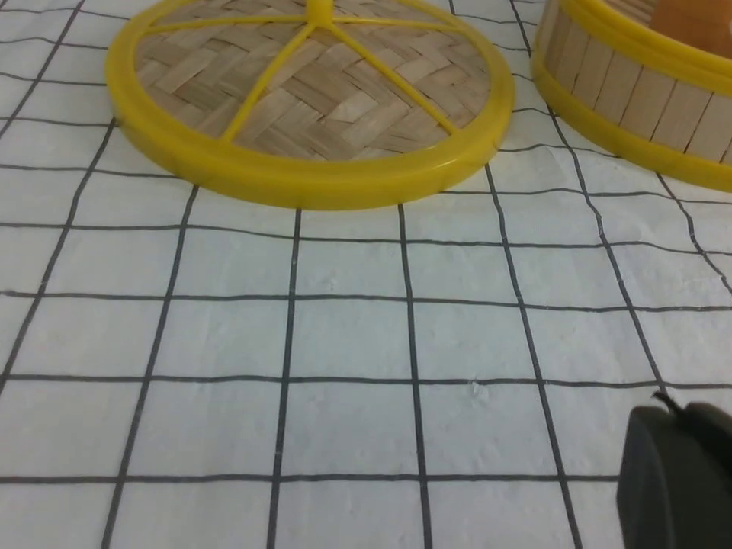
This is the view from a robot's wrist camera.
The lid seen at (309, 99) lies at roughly 13.0 inches from the camera.
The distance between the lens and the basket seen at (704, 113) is 13.0 inches.
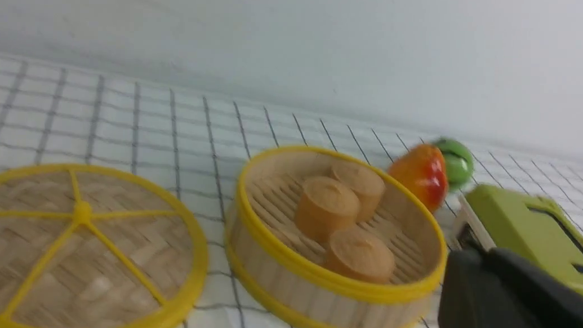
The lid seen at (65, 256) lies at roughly 15.3 inches from the camera.
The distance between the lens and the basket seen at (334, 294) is 16.7 inches.
